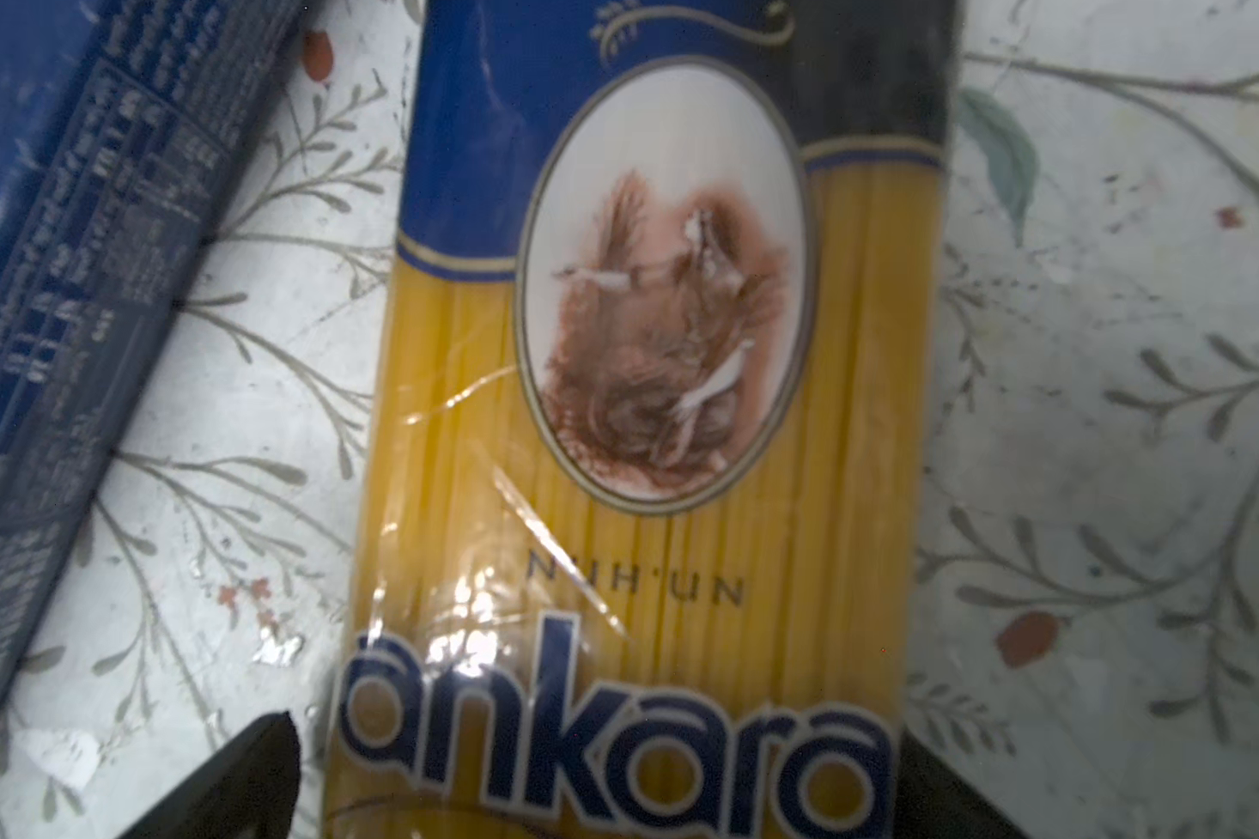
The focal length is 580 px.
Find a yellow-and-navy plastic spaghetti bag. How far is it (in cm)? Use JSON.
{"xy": [618, 713], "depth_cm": 7.3}
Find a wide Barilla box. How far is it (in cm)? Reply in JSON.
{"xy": [29, 69], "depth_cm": 7.5}
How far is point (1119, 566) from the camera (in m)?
0.095
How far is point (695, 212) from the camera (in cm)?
7.7
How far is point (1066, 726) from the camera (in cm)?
9.4
